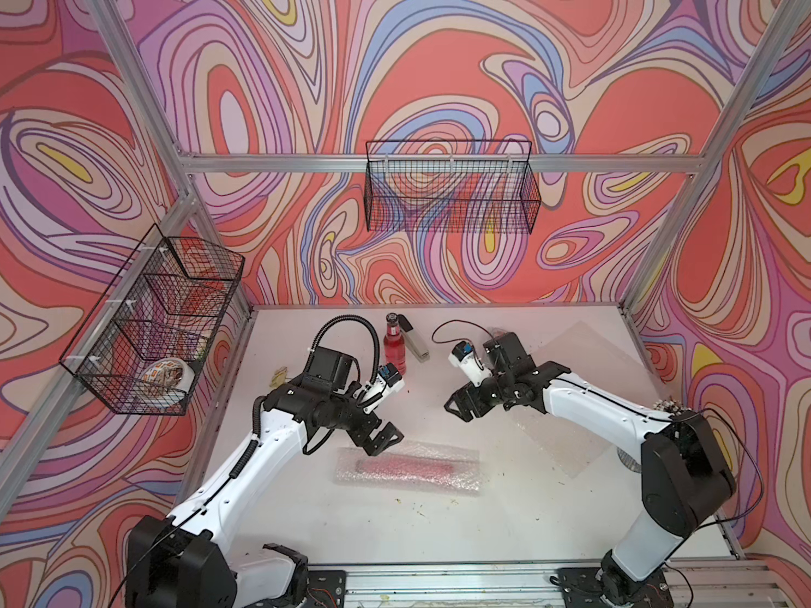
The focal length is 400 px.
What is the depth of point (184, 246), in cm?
94.4
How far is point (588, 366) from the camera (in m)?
1.08
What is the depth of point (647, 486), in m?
0.49
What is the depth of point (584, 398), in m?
0.58
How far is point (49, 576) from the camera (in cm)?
59.9
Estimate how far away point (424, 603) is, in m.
0.74
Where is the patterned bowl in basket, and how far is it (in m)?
(167, 380), 0.732 m
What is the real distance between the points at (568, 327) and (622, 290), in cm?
22.8
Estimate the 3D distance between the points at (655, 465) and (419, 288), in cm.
86.6
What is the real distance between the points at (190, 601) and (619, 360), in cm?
107.0
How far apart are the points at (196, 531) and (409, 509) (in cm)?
50.6
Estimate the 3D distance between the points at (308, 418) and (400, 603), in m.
0.44
